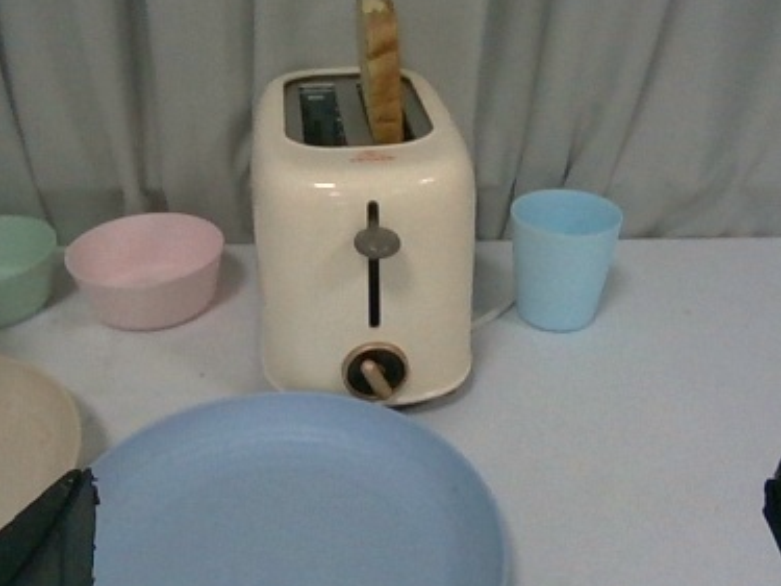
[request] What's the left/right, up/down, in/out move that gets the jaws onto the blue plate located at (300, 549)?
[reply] I'd say 0.025 m to the left, 0.258 m down and 0.225 m forward.
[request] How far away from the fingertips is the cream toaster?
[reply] The gap is 0.351 m.
